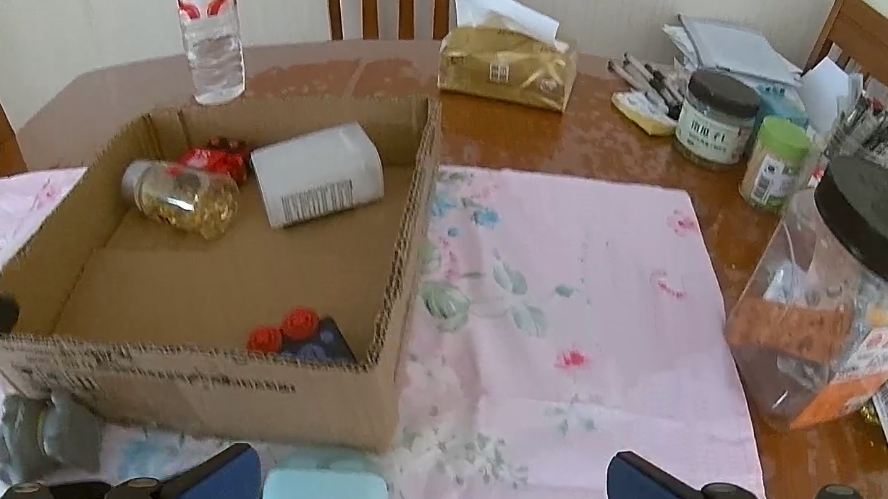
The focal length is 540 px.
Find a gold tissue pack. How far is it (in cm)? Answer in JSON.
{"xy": [509, 67], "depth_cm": 47.2}
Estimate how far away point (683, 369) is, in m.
0.300
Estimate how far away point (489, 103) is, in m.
0.503
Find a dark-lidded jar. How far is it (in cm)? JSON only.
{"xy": [719, 116], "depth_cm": 40.0}
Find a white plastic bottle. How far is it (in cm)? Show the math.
Pixel: (318, 184)
Endpoints: (260, 190), (379, 157)
Apparent size = sqrt((379 - 260)**2 + (190 - 157)**2) = 123 px
Actual size ~ 8.2 cm
Distance from the camera = focal length * actual size / apparent size = 540 * 8.2 / 123 = 36.0 cm
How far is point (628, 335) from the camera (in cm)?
31.6
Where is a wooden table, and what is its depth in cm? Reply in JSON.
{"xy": [527, 129], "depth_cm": 47.3}
